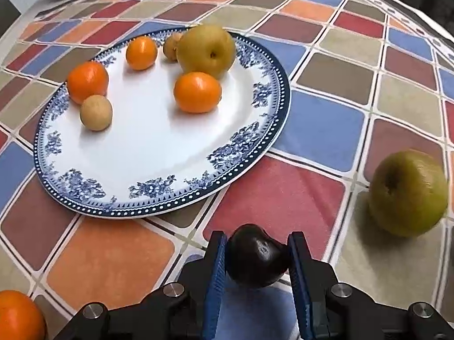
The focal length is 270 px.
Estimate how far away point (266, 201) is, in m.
0.161
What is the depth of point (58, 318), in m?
0.111
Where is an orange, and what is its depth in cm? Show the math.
Location: (197, 92)
Edge pixels: (173, 92), (221, 92)
Size in pixels = 221 − 173 = 48 px
Real size ≈ 3.4 cm
Depth = focal length × real size / size in pixels = 270 × 3.4 / 48 = 19.1 cm
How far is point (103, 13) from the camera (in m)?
0.345
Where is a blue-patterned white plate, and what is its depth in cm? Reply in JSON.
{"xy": [160, 158], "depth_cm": 17.3}
